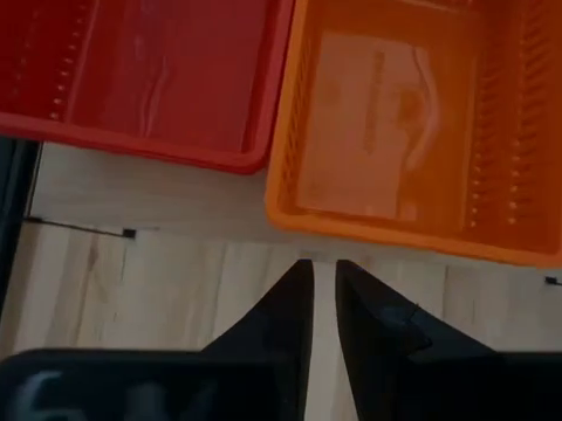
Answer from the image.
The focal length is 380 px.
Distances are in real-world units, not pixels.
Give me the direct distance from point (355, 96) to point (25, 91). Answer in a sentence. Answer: Point (355, 96) and point (25, 91) sit about 154 mm from each other.
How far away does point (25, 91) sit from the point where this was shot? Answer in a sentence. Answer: From the look of it, point (25, 91) is 160 mm from the camera.
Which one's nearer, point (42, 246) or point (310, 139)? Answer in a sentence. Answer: When point (42, 246) and point (310, 139) are compared by distance to the camera, the closer is point (310, 139).
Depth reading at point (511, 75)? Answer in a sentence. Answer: Relative to the camera, point (511, 75) sits at a depth of 190 mm.
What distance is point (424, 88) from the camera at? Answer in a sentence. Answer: Point (424, 88) is at a depth of 207 mm.
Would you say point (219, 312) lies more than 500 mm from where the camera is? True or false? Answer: False.
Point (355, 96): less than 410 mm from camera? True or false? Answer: True.
